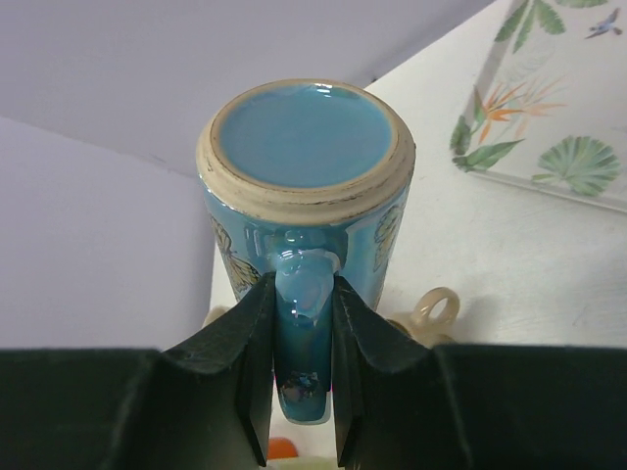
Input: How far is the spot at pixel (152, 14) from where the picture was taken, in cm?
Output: It's 51.5 cm away.
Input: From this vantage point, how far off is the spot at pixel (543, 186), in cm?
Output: I'd say 38.4 cm.
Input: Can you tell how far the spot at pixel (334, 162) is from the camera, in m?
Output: The depth is 0.136 m.
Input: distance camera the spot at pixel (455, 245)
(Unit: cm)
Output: Its depth is about 44.5 cm.
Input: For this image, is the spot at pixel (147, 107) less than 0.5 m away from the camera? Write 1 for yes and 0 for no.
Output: 0
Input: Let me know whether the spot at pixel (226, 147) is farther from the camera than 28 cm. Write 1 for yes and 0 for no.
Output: 0
